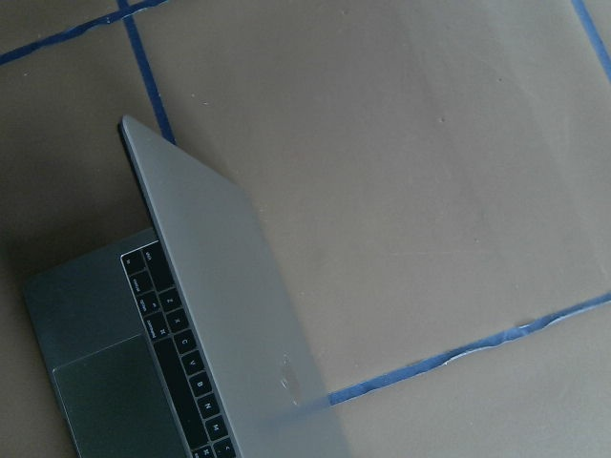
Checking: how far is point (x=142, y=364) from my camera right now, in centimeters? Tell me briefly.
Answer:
I'd say 38.7 cm.
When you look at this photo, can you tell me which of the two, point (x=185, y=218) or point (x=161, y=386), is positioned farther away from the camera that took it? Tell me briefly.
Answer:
point (x=161, y=386)
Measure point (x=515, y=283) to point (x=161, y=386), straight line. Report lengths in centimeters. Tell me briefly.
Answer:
Estimated: 31.8 cm.
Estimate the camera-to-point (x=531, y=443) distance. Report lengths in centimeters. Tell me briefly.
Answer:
Approximately 36.9 cm.
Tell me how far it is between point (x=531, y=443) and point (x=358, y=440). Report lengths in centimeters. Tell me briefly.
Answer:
Looks like 14.4 cm.
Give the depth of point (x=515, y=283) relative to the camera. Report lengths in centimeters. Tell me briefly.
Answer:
Looks like 38.4 cm.
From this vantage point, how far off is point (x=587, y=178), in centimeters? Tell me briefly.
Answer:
It's 39.2 cm away.
